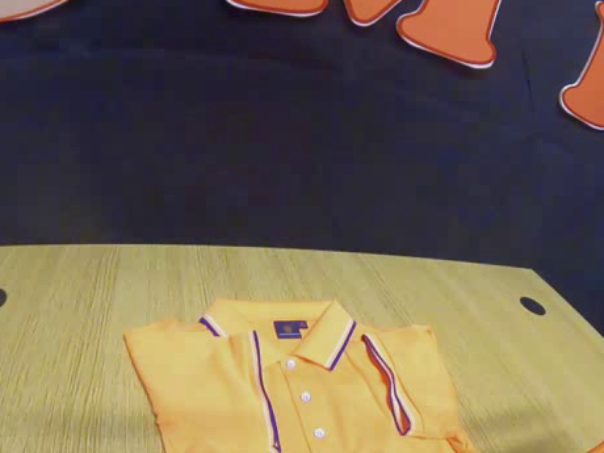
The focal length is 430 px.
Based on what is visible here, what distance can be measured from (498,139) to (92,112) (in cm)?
57.9

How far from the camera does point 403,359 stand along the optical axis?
1.443 feet

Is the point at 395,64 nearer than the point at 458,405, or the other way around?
the point at 458,405

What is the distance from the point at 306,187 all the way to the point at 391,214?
155 millimetres

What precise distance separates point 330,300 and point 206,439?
0.294 metres

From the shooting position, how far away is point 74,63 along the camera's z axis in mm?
425

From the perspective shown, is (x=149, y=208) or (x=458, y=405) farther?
(x=149, y=208)

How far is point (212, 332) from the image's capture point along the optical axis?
1.387 ft

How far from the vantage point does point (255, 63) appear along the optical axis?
1.603 feet

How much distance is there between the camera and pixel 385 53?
50.5 cm

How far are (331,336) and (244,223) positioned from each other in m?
0.248

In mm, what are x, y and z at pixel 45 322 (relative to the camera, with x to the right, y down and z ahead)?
(-287, 106, 395)

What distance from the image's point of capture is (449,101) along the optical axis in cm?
56.3

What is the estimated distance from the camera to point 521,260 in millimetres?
800

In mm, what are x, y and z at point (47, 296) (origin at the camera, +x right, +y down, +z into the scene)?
(-309, 80, 439)

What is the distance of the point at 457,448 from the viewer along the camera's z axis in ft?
1.063

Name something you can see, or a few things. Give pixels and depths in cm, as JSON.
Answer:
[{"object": "shirt", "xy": [322, 414], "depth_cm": 34.7}]

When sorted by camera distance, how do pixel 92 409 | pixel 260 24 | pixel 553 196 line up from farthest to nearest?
pixel 553 196 → pixel 260 24 → pixel 92 409
